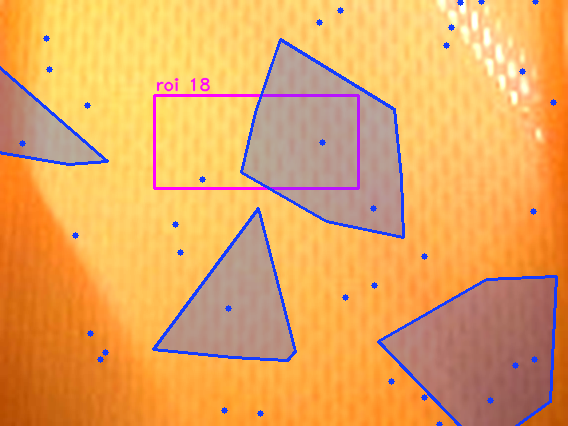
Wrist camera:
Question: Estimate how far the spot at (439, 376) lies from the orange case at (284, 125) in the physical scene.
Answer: 3.0 cm.

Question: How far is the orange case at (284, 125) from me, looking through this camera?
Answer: 9.2 cm.

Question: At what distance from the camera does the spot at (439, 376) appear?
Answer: 9.1 cm.

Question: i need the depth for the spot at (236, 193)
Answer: 9.1 cm.

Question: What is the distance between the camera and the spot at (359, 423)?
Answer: 9.0 cm.

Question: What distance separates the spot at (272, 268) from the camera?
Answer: 9.0 cm.

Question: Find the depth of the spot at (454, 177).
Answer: 9.3 cm.

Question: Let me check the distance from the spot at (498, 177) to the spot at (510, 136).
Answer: 0.4 cm.

